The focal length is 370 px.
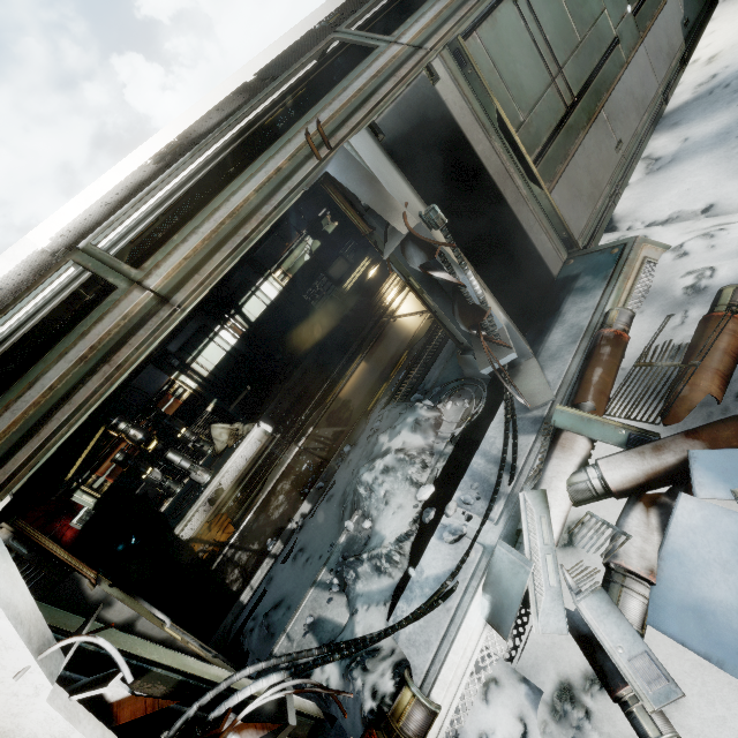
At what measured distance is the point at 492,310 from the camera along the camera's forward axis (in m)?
3.09

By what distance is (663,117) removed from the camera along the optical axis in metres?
5.70

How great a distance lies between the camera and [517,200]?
13.6ft

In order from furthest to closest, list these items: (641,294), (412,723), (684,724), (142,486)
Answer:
(142,486) → (641,294) → (412,723) → (684,724)

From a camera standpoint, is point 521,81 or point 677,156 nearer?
point 521,81

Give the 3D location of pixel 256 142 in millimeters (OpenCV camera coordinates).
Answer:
(-2293, -4622, 7527)

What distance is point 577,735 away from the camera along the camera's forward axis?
2068 millimetres

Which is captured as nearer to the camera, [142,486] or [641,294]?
[641,294]

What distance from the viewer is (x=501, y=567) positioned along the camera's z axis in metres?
2.66

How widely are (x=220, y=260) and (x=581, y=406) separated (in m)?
3.11

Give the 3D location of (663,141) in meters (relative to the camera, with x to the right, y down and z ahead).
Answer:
(4.23, -3.27, 5.30)

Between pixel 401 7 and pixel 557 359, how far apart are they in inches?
284

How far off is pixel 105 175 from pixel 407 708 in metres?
6.23

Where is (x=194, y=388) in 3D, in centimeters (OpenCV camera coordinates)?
(-470, 51, 993)

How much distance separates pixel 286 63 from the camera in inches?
208

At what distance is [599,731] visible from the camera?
202cm

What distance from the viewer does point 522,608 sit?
2670mm

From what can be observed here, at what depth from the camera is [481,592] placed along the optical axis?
272cm

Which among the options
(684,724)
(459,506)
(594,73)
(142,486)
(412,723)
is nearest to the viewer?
(684,724)

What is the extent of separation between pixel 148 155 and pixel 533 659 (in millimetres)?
6670

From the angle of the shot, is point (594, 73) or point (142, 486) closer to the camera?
point (594, 73)

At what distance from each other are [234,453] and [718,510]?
334 inches

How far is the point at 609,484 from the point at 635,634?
2.98 feet
